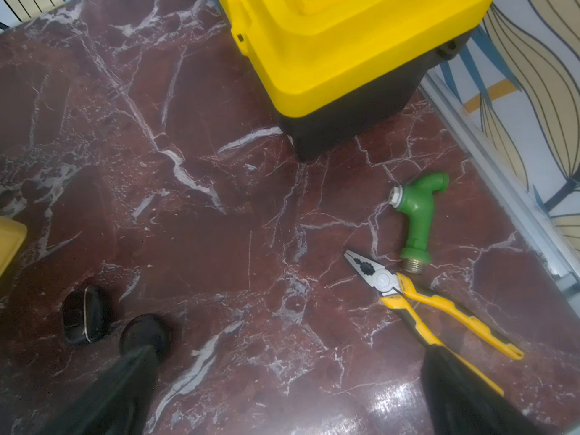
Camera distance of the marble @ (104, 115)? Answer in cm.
37.3
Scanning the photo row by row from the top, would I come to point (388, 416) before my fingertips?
no
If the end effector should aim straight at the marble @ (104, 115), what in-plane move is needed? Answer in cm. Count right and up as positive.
(-24.2, 1.2)
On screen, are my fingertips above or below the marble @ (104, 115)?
below
